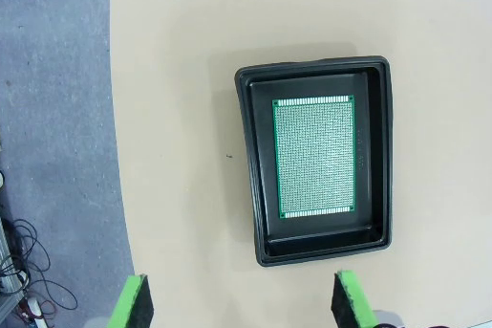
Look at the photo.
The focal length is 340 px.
Give your best guess for how wide the BCB at pixel [314, 159] is. Reply in plain English. Answer: I'd say 7.9 cm.
The length of the BCB at pixel [314, 159] is what? Reply in plain English. Answer: Around 11.8 cm long.
From this vantage point, how far off is the BCB at pixel [314, 159]? Reply in plain English. Answer: Its depth is about 33.0 cm.
